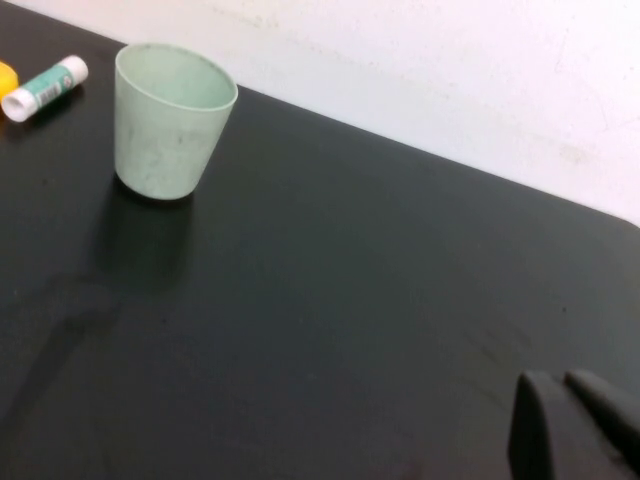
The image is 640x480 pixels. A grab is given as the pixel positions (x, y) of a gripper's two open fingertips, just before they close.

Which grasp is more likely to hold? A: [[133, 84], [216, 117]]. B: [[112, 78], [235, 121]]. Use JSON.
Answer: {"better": "B", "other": "too_narrow"}

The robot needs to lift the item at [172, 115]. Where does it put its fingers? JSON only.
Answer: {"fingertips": [[101, 92], [234, 130]]}

